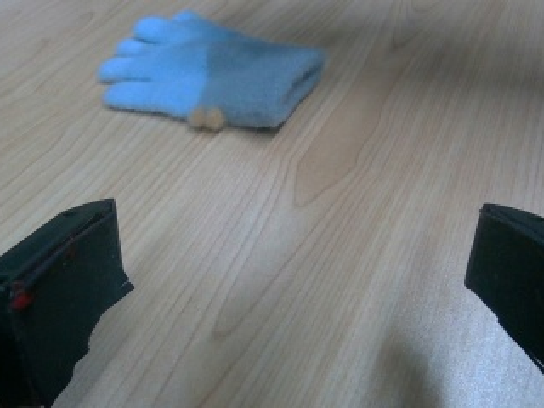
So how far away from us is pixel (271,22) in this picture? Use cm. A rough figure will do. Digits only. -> 24
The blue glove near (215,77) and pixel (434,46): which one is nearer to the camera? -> blue glove near (215,77)
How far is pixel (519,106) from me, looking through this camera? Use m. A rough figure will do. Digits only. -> 0.18
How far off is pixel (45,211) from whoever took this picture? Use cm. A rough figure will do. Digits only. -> 16
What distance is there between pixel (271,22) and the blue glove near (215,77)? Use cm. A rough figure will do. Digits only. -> 9
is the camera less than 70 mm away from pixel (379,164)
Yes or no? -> No
